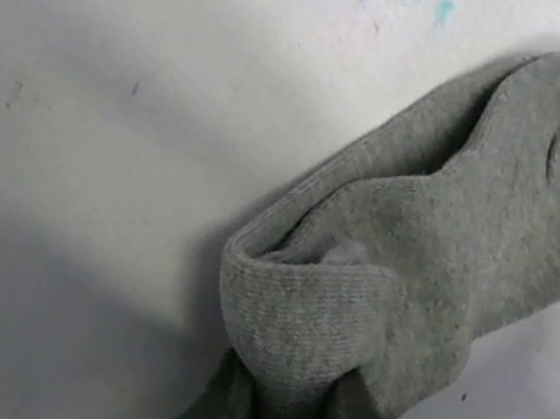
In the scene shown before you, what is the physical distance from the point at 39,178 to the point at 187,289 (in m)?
0.040

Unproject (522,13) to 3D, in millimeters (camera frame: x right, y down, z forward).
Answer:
(65, -52, 186)

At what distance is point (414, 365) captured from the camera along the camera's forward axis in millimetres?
174

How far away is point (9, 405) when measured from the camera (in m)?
0.129

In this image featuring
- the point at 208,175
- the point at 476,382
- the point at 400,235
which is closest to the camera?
the point at 208,175

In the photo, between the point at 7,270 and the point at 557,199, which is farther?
the point at 557,199

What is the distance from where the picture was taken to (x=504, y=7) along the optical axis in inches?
7.14

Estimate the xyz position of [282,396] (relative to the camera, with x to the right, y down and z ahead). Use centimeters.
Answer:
(0.1, 3.7, 13.5)

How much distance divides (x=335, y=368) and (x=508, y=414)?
0.147 meters

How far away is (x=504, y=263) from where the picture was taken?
0.630 ft

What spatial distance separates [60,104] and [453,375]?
122 millimetres

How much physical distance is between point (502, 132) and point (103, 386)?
11.7cm

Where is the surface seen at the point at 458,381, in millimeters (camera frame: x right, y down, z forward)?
(60, 58, 224)

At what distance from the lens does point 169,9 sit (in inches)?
5.01

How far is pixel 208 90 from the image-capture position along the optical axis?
0.137 metres

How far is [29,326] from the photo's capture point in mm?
128

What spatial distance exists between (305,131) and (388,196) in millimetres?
24

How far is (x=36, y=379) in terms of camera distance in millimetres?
131

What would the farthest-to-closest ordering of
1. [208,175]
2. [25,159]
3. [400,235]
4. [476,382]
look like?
1. [476,382]
2. [400,235]
3. [208,175]
4. [25,159]

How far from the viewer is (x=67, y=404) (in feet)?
0.449

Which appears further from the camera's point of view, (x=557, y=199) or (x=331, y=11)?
(x=557, y=199)

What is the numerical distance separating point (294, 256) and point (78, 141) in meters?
0.050

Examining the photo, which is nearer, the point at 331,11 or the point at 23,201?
the point at 23,201
